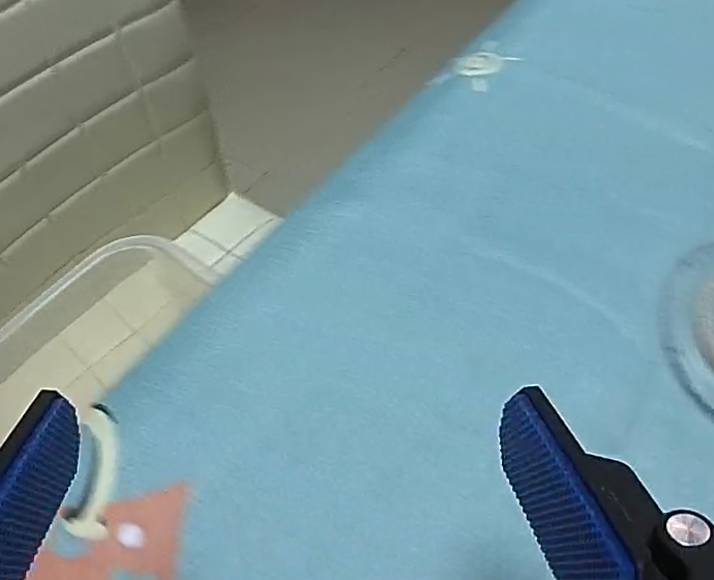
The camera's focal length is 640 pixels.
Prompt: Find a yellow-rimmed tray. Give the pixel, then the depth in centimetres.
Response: Not in the image.

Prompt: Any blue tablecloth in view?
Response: Yes.

